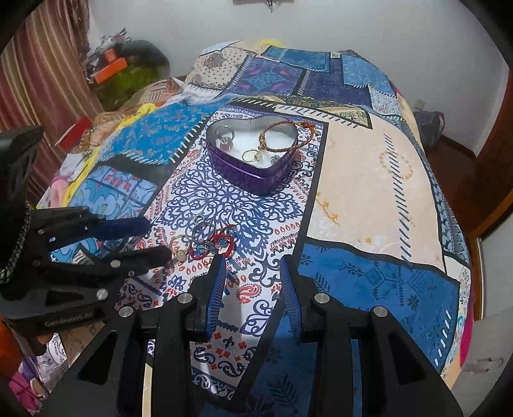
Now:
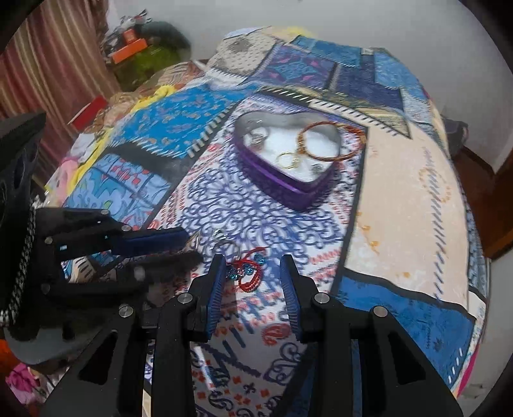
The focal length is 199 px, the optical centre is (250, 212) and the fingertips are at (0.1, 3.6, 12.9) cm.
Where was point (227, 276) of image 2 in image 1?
[207, 250]
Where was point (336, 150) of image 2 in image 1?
[292, 143]
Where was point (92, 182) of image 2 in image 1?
[88, 191]
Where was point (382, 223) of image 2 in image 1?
[341, 199]
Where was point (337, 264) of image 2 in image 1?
[298, 234]
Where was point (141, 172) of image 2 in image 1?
[131, 178]
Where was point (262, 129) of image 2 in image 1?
[230, 133]
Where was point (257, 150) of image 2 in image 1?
[226, 149]
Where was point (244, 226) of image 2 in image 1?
[218, 210]
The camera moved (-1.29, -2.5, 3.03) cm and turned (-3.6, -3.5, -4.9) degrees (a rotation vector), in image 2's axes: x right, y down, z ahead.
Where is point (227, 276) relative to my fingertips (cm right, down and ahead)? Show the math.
Same point in image 1: (207, 250)
Lens distortion: small
With the camera's turn undone = (207, 250) rotated by (3.6, 3.5, 4.9) degrees = (217, 234)
Parallax in y = 234 - 276 = -42 px
Pixels from centre = 234 - 212 = 22 px
Depth = (focal length * move down - pixels from centre * move ahead) / parallax = (199 * (-2.5) - 22 * 3.03) / (-42) = (-497.5 - 66.66) / (-42) = -564.16 / (-42) = 13.4 cm
Right of the camera: about -1.6 cm
Down from the camera: about 4.5 cm
From the fingertips = (right, down, depth) - fingertips = (-1.6, 4.5, 13.4) - (0.1, 3.6, 12.9) = (-1.7, 0.9, 0.5) cm
Is that point where the fingertips would close? maybe
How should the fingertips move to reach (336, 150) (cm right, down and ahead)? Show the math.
Same point in image 1: (292, 143)
Lens distortion: too large to triangulate
Estimated depth: about 15.1 cm
Right of the camera: about 7.3 cm
Down from the camera: about -5.2 cm
From the fingertips = (right, down, depth) - fingertips = (7.3, -5.2, 15.1) - (0.1, 3.6, 12.9) = (7.2, -8.8, 2.2) cm
Is that point where the fingertips would close? no
